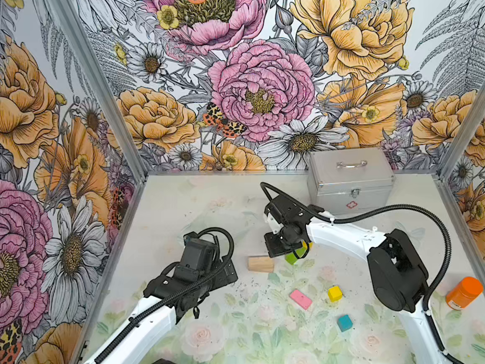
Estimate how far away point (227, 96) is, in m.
1.03
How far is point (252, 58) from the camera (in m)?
0.94
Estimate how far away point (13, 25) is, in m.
0.67
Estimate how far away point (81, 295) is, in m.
0.91
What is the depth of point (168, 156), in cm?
121.8
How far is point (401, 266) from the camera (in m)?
0.61
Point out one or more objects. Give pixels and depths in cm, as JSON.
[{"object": "pink rectangular block", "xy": [304, 302], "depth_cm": 90.5}, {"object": "natural wood block", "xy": [254, 263], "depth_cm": 94.9}, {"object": "orange cup", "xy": [463, 293], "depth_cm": 83.1}, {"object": "teal cube", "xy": [344, 322], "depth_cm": 87.6}]
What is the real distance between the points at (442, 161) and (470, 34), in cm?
48.1
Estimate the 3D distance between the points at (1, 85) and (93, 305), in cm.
62.7
